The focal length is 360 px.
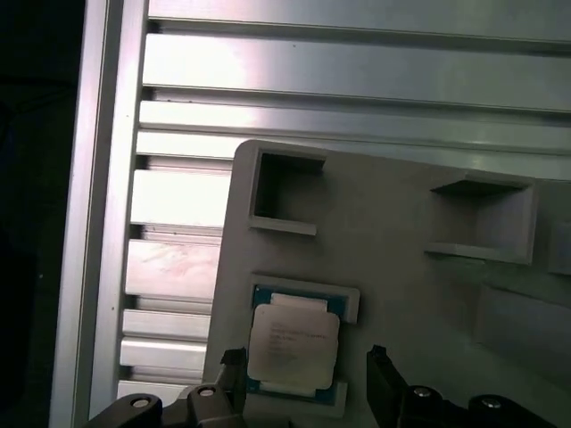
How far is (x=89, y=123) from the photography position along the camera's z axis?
0.201 metres

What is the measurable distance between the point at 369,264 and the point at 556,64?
0.506 feet

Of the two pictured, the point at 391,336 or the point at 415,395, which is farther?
the point at 391,336

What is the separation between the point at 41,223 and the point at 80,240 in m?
1.031

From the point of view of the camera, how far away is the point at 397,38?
0.656 feet

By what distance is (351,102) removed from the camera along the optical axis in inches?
7.87

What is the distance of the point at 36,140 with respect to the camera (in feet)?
3.396

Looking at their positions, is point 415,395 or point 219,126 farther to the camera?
point 219,126

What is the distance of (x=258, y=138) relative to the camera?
20.0cm

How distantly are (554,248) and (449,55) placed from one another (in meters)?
0.121

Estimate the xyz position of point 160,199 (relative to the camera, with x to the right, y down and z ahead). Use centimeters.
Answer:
(-7.0, -1.0, 20.0)

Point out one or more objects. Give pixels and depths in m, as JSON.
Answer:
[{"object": "fixture plate", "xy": [401, 223], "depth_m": 0.190}, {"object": "cpu", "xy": [292, 344], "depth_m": 0.175}]

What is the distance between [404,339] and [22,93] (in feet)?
4.111

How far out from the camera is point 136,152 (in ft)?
0.662

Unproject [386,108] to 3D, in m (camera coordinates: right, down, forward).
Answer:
(0.058, -0.062, 0.200)

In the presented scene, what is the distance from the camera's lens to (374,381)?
132mm

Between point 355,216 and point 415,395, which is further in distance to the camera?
point 355,216

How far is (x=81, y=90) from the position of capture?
0.662ft
